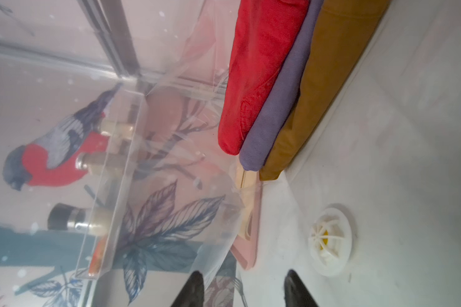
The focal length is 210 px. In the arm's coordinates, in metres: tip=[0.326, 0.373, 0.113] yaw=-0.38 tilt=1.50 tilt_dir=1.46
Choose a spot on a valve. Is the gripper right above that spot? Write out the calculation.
Valve: at (330, 239)
Spot straight below the gripper: (429, 303)
Gap right in the picture ~ -0.059 m
Gap up in the picture ~ 0.065 m
Picture right, in the arm's axes = (cos(yaw), sin(yaw)) = (cos(-0.38), sin(-0.38)) = (0.929, -0.371)
Picture up, in the arm's axes = (-sin(yaw), cos(yaw)) = (0.371, 0.929)
Move = gap right * picture right + gap up * picture up = -0.059 * (0.929, -0.371) + 0.065 * (0.371, 0.929) = (-0.031, 0.082) m
New position = tip + move = (0.326, 0.373) + (-0.031, 0.082) = (0.295, 0.455) m
Distance to move = sqrt((-0.031)**2 + 0.082**2) = 0.088 m
Lined up (within 0.02 m)? 0.088 >= 0.02, so no
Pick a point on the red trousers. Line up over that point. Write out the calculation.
Red trousers: at (257, 58)
Spot straight below the gripper: (429, 303)
Gap right in the picture ~ 0.023 m (as if seen from straight overhead; perspective puts the point's pixel left of the landing spot)
Gap up in the picture ~ 0.217 m
Picture right, in the arm's axes = (cos(yaw), sin(yaw)) = (cos(-0.38), sin(-0.38)) = (0.929, -0.371)
Picture up, in the arm's axes = (-sin(yaw), cos(yaw)) = (0.371, 0.929)
Move = gap right * picture right + gap up * picture up = 0.023 * (0.929, -0.371) + 0.217 * (0.371, 0.929) = (0.102, 0.193) m
New position = tip + move = (0.326, 0.373) + (0.102, 0.193) = (0.428, 0.566) m
Distance to move = sqrt(0.102**2 + 0.193**2) = 0.218 m
Lined up to begin with (within 0.02 m)? 0.218 >= 0.02, so no
